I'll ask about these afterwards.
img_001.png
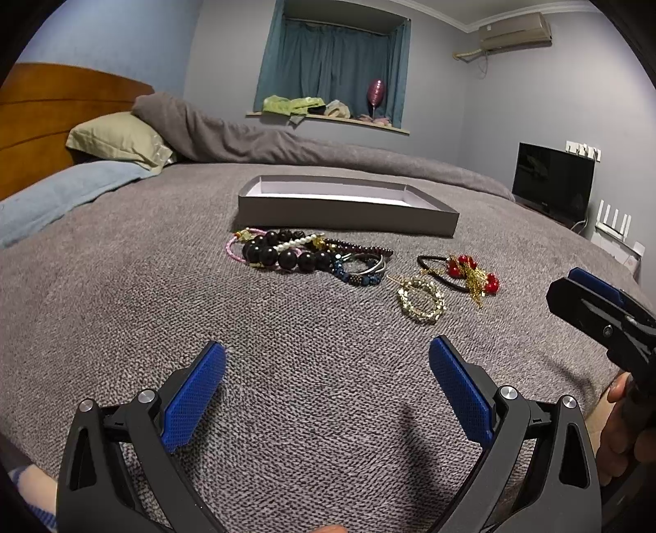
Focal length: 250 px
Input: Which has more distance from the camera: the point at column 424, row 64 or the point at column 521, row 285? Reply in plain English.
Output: The point at column 424, row 64.
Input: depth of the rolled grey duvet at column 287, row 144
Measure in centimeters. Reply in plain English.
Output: 92.6 cm, roughly.
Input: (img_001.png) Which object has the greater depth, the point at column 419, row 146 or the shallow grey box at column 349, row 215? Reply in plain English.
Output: I think the point at column 419, row 146.
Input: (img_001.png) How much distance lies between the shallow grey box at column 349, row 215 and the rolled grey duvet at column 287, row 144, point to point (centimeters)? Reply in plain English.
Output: roughly 79.6 cm
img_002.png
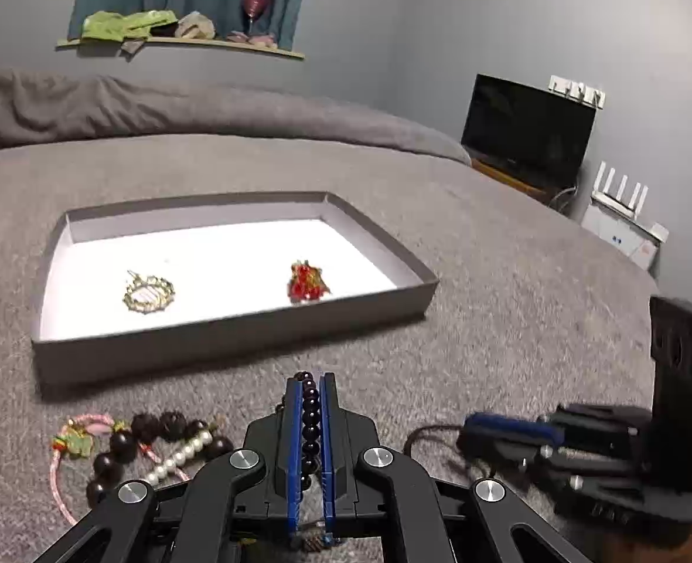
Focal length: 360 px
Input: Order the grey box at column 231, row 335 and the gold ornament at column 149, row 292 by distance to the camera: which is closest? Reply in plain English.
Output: It looks like the grey box is nearer.
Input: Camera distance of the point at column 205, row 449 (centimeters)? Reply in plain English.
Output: Roughly 14.9 cm from the viewpoint.
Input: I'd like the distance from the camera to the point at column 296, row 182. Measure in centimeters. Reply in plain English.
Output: The camera is 56.6 cm from the point at column 296, row 182.
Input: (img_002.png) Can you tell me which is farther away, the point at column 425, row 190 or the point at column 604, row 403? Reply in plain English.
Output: The point at column 425, row 190, it's more distant.
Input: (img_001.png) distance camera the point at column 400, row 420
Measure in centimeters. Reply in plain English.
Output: 11.1 cm.
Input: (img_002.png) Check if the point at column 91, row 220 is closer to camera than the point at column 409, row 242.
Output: Yes
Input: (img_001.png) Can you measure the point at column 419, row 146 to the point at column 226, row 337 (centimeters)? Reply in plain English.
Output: Close to 282.1 cm.
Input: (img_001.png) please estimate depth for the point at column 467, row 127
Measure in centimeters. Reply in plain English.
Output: It's roughly 215.3 cm from the lens.
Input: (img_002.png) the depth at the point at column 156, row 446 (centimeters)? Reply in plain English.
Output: 14.6 cm or so.
